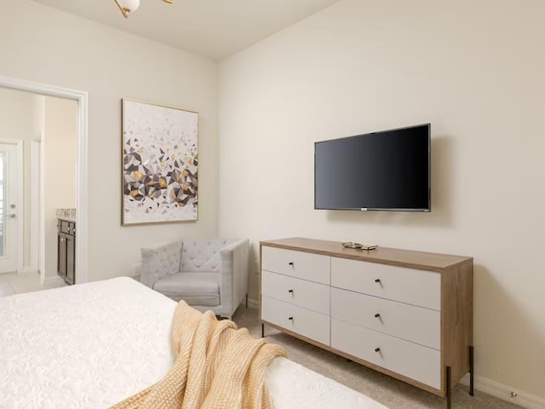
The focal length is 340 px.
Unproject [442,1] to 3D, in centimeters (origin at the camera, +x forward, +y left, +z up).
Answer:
(220, -112, 134)

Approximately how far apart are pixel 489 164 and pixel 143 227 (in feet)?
10.2

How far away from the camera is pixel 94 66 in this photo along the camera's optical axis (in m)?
3.24

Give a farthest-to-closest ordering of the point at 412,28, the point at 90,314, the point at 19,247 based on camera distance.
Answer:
the point at 19,247
the point at 412,28
the point at 90,314

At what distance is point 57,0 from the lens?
289 cm

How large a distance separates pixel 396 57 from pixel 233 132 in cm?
202

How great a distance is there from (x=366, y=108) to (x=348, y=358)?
6.03 feet

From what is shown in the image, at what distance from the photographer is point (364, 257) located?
2.12m

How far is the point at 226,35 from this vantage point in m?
3.46

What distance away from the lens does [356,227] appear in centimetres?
271

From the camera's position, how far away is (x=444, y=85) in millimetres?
2195

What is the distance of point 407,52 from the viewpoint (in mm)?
2381

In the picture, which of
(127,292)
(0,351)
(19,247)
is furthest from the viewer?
(19,247)

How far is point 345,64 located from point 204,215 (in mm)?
2280

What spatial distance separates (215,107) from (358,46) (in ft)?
6.58

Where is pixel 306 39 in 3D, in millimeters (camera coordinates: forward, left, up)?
(3091, -309, 1505)

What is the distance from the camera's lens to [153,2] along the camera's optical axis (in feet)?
9.50

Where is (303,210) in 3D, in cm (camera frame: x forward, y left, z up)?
(314, -29, -5)

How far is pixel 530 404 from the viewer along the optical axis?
185cm

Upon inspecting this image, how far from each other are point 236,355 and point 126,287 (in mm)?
1253

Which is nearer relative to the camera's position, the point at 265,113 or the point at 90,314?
the point at 90,314

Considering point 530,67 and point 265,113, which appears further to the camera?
point 265,113

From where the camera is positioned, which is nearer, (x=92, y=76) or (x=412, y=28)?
(x=412, y=28)
